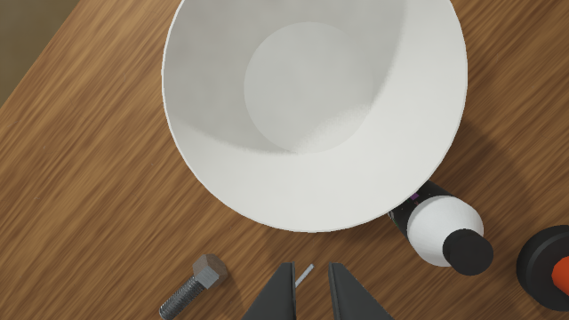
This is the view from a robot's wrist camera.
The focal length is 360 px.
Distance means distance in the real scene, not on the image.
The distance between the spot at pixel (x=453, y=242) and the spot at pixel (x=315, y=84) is 19 centimetres.
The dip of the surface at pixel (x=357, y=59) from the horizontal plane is 0°.
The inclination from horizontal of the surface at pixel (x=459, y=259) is 0°.
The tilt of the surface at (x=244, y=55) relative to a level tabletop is 62°.
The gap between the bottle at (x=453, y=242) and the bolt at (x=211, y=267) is 18 centimetres.
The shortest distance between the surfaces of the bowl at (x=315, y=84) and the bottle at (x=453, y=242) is 2 centimetres.
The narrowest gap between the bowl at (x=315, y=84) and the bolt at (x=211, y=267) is 11 centimetres.
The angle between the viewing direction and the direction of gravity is 11°.
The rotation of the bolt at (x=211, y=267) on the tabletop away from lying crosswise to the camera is 46°.
